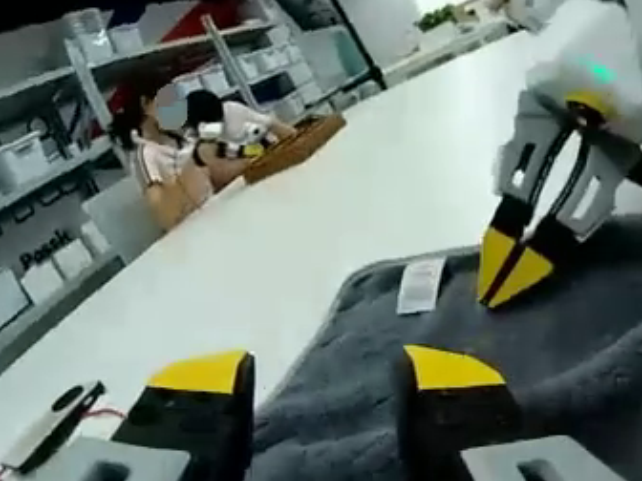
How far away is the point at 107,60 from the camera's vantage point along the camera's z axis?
2.260 metres

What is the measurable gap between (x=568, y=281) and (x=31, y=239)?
278.7 centimetres

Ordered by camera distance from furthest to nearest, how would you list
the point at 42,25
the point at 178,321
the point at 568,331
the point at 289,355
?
the point at 42,25, the point at 178,321, the point at 289,355, the point at 568,331

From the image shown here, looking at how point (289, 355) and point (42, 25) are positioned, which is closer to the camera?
point (289, 355)

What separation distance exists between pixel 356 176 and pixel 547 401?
22.35 inches

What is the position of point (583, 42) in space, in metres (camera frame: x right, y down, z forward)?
(0.115, -0.080, 0.133)

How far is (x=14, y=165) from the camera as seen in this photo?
1676 mm

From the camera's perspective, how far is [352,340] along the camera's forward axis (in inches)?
11.10

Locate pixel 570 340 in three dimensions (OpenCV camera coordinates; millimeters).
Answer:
(126, 56, 175)

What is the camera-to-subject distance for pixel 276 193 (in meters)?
0.896

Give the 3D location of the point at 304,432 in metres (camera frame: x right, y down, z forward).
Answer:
(-0.009, 0.115, 0.221)

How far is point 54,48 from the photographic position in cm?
229.7

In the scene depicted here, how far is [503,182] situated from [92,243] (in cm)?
254.1

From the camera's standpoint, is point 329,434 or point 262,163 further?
point 262,163

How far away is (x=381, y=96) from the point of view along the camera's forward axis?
1.568m

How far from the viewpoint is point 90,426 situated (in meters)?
0.338

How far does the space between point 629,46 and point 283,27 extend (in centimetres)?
463.1

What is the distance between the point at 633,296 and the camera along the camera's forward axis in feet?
0.549

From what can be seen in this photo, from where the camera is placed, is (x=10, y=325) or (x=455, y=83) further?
(x=10, y=325)

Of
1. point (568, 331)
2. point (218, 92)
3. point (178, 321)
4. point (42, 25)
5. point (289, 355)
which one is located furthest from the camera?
point (218, 92)

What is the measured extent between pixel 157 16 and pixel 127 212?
2.945m

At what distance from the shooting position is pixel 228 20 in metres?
3.896

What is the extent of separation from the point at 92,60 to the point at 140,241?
1569 millimetres
